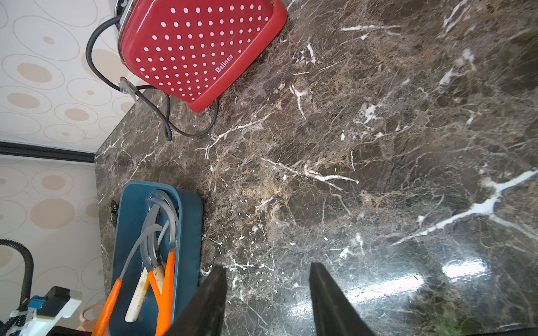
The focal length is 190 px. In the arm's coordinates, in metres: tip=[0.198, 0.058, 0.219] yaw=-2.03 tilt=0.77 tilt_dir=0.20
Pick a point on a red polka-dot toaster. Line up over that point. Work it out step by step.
Red polka-dot toaster: pixel (189, 44)
Going straight down, the gripper lands at: (343, 220)
Offset right in the image ≈ -0.206 m
Offset up in the image ≈ 0.259 m
Image right, in the arm's axes = (cos(yaw), sin(yaw)) = (cos(-2.03), sin(-2.03)) = (-0.443, -0.896)
Image up, in the arm's axes = (-sin(yaw), cos(yaw)) = (0.896, -0.443)
Move = offset right * image right + offset up * image up = -0.206 * (-0.443, -0.896) + 0.259 * (0.896, -0.443) = (0.323, 0.070) m
New position = tip + move = (0.198, 0.058) + (0.323, 0.070) = (0.521, 0.128) m
Length of the move = sqrt(0.323^2 + 0.070^2) = 0.330 m
Already lined up (within 0.02 m)? 0.330 >= 0.02, so no
